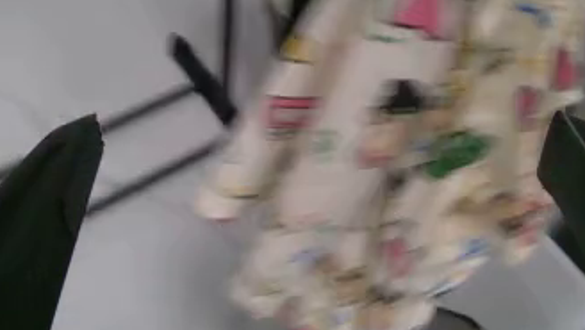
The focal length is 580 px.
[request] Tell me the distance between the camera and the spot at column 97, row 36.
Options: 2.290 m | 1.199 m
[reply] 1.199 m
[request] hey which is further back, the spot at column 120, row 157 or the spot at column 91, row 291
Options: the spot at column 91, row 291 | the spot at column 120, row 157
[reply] the spot at column 120, row 157
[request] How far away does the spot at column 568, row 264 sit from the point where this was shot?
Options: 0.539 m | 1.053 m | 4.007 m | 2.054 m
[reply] 1.053 m
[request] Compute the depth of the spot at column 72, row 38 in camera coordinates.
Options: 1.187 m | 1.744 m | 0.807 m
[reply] 1.187 m
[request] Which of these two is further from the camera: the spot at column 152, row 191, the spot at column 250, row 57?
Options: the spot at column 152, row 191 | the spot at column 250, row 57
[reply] the spot at column 250, row 57
